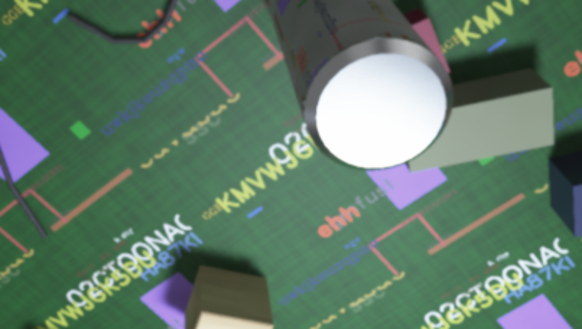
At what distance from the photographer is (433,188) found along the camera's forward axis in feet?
1.47

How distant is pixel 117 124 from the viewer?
1.307 feet

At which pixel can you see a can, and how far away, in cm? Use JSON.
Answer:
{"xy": [357, 64], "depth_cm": 25.1}

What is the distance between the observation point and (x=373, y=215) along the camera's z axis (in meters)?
0.45

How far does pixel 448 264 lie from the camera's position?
0.48 meters

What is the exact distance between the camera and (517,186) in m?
0.45

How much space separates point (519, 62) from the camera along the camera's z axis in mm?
411

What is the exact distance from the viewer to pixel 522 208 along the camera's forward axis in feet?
1.52
